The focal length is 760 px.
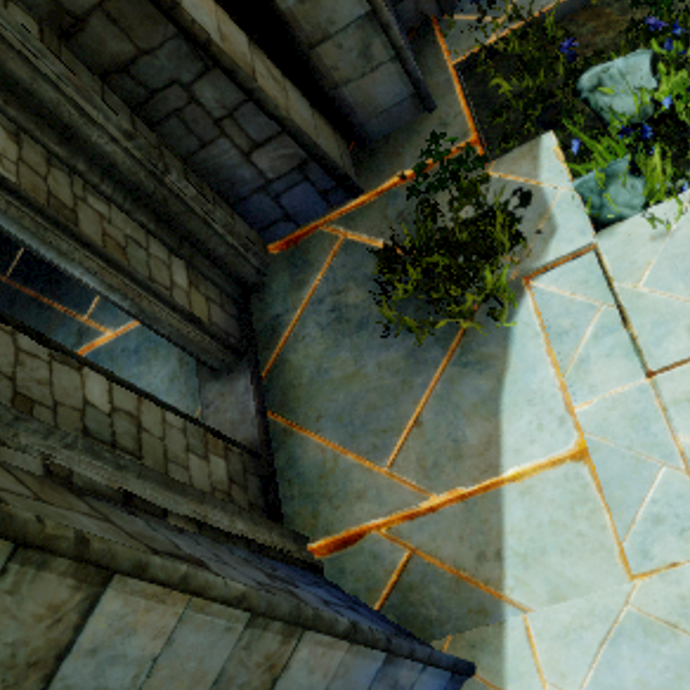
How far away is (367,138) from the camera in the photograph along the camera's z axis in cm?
671

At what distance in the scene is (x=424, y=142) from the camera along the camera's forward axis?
6444 mm

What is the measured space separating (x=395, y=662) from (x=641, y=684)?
1387 mm

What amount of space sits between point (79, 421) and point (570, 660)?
10.0 feet

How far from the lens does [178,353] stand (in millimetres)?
6801

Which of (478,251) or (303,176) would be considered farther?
(303,176)

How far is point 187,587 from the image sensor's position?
8.59 ft

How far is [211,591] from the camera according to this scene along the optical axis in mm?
2701

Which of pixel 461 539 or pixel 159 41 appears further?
pixel 159 41

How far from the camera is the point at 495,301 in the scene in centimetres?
545

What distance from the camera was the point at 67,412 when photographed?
404cm

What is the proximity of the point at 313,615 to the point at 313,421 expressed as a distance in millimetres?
2668

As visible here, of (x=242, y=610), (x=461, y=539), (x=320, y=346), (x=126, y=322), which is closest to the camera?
(x=242, y=610)

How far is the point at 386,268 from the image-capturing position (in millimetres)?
5836

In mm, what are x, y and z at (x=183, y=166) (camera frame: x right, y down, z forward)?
(-1192, -1260, 5948)

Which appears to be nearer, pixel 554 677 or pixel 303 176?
pixel 554 677

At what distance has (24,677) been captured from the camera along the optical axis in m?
2.29

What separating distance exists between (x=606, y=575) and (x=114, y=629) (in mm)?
2927

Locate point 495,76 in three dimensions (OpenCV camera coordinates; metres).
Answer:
(1.22, -2.08, 6.49)

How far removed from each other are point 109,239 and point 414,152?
2.60m

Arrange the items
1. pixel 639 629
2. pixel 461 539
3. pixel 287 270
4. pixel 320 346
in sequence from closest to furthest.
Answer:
pixel 639 629 < pixel 461 539 < pixel 320 346 < pixel 287 270

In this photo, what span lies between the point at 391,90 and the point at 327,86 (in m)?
0.52

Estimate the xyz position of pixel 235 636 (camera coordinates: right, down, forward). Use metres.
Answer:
(-0.44, 1.18, 2.89)
